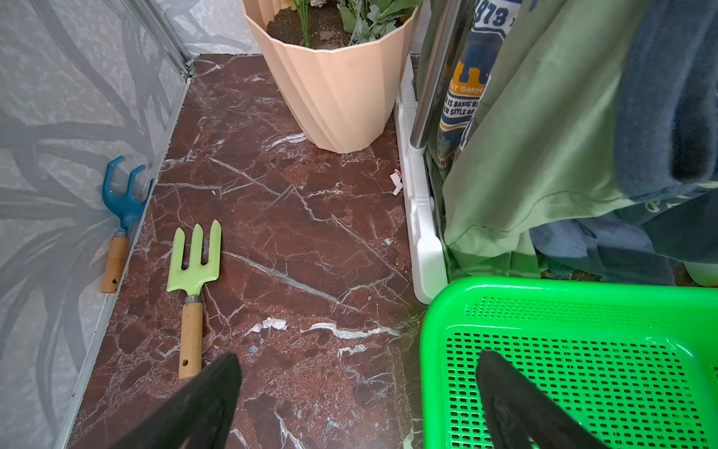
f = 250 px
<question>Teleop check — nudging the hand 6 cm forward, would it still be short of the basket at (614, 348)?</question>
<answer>Yes.</answer>
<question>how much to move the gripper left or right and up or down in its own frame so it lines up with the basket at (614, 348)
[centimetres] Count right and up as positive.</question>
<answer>[+31.3, -17.6]</answer>
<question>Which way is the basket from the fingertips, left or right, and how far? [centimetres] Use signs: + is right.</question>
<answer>+31.3</answer>
